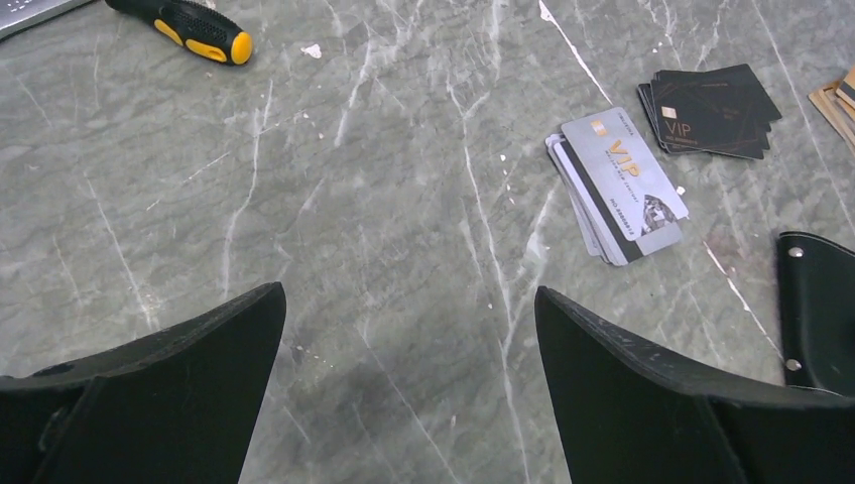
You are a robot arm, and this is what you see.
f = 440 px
With respect to the fingers, the card holder @ (815, 261) is located on the right.
